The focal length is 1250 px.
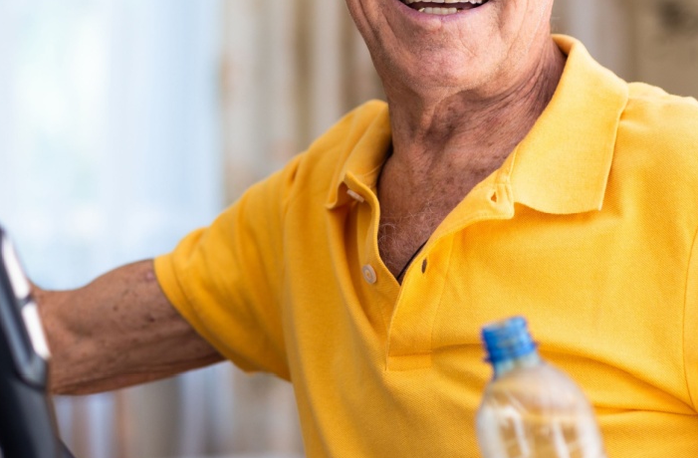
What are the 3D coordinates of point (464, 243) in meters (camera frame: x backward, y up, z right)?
(-1.05, -0.01, 0.10)

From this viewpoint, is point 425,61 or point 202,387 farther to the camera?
point 202,387

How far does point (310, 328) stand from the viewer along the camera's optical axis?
1.18 m

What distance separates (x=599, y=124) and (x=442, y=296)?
19 cm

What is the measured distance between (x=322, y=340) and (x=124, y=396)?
2295 millimetres

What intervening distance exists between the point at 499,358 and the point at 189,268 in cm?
69

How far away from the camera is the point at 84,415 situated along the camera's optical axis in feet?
11.5

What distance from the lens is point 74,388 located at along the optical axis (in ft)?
4.38

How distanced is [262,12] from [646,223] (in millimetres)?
2696

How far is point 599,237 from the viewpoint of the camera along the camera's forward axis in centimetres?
99

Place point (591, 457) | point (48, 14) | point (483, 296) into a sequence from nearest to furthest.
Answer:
point (591, 457) → point (483, 296) → point (48, 14)

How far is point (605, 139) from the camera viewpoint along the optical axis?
1032 millimetres

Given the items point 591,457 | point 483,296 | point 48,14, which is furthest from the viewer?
point 48,14

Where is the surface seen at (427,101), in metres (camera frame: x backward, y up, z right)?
(-1.14, 0.12, 0.07)

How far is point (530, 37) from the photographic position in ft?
3.74

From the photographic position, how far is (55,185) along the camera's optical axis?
11.5 feet

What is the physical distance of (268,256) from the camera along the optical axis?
1.30 metres

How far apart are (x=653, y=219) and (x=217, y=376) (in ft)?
9.07

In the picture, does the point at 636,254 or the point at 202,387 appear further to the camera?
the point at 202,387

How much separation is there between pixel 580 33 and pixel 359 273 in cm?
271

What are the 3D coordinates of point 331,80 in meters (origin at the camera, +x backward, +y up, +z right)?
(-3.56, 0.42, -0.05)

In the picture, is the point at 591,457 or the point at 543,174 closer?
the point at 591,457

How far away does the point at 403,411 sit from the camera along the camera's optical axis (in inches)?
41.5
